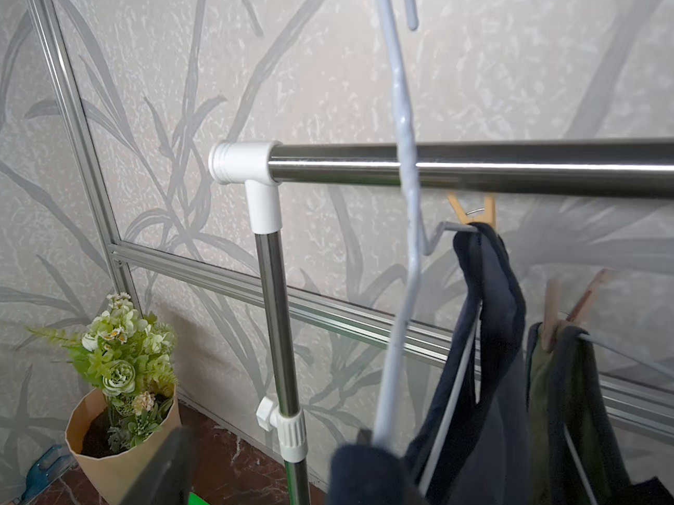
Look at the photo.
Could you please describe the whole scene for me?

A metal clothes rack stands in front of a wall with a leafy pattern and shiny metal trim. Dark garments hang from it on hangers, some held with clothes pegs. A potted plant with pale flowers sits on the reddish-brown floor to the left.

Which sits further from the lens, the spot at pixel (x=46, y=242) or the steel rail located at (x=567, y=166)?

The spot at pixel (x=46, y=242) sits farther back.

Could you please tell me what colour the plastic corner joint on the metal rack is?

White

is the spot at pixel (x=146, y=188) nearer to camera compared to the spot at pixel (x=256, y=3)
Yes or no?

No.

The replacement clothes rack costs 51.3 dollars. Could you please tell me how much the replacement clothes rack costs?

The replacement clothes rack costs 51.3 dollars.

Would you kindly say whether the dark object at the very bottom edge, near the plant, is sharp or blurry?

Blurry, out of focus

